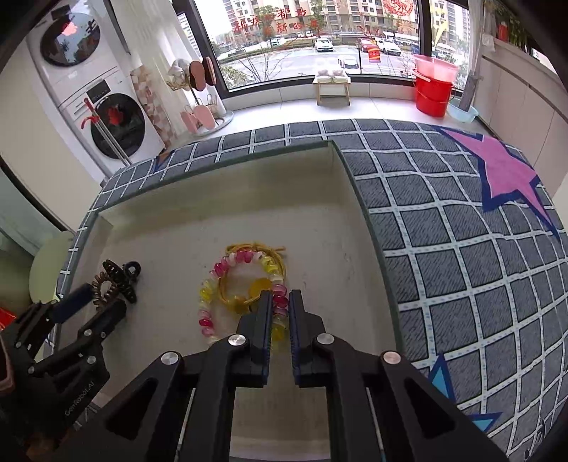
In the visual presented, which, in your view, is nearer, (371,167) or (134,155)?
(371,167)

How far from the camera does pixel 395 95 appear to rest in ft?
4.206

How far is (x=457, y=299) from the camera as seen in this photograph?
0.108 m

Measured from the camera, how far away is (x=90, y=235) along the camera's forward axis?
0.195 m

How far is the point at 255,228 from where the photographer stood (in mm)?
172

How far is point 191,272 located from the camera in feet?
0.530

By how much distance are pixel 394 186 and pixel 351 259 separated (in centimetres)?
8.5

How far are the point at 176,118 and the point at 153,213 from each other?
5.730ft

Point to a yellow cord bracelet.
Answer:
(263, 252)

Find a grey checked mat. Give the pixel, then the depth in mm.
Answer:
[443,249], 129 mm

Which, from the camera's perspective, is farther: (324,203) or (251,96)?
(251,96)

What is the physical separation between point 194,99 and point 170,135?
36.3cm

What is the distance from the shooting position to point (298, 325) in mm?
83

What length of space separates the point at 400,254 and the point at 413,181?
8.0 cm

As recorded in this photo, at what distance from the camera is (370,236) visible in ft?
0.377

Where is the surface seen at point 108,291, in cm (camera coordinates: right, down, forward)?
(-15.2, 4.4, 14.9)

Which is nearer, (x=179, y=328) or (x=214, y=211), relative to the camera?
(x=179, y=328)

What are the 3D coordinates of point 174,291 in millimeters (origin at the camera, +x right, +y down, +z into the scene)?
(-82, 38, 156)

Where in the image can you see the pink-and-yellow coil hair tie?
(213,291)

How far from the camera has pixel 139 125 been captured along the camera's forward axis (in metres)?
1.206
